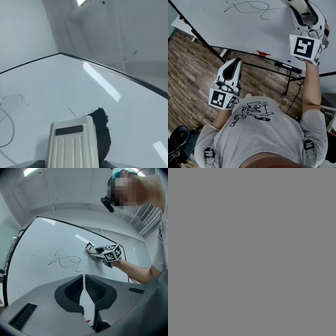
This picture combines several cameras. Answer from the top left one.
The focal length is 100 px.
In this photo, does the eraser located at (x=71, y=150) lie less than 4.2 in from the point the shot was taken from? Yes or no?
yes
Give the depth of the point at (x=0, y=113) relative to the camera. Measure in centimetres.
18.4 cm
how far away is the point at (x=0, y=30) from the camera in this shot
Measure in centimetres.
198.3 cm
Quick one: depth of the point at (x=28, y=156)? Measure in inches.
4.0 in
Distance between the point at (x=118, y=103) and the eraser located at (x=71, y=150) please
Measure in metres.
0.134 m
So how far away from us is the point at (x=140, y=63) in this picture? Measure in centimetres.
192.2 cm
